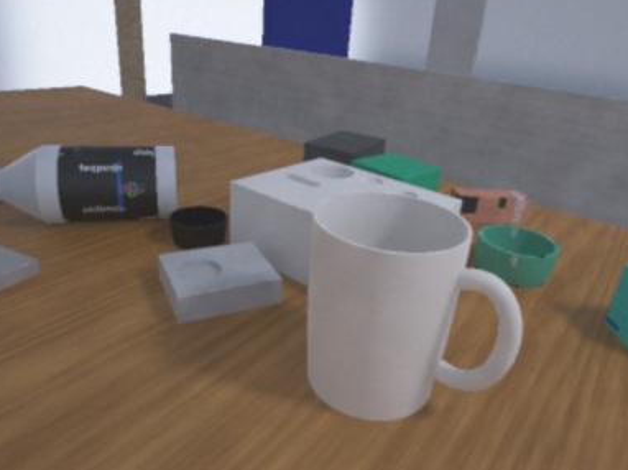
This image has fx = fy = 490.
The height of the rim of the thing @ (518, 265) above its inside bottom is 1 inch.
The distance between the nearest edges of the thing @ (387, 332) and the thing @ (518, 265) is 5 inches.
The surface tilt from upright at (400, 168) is 89°.
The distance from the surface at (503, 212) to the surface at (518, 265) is 5 inches.
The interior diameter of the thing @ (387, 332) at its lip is 3 inches.
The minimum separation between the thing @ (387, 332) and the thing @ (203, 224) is 6 inches.
